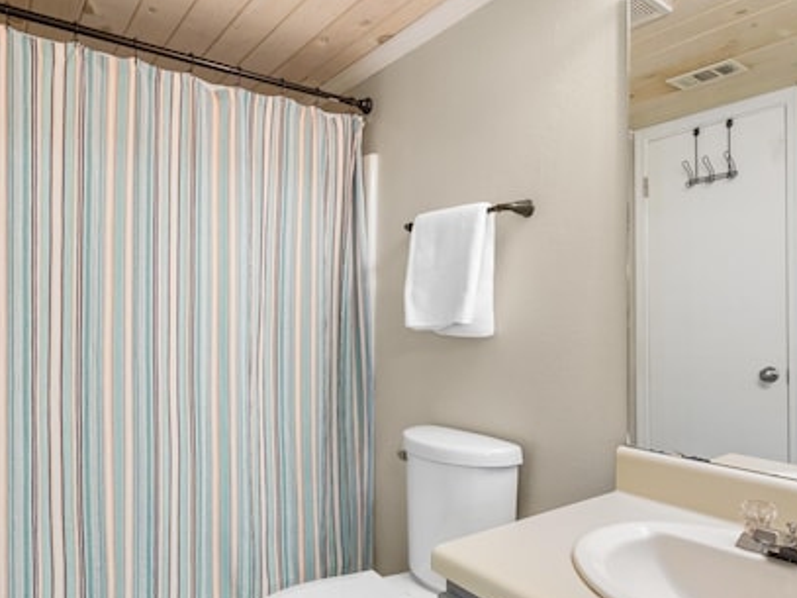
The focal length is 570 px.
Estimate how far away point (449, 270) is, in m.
1.635
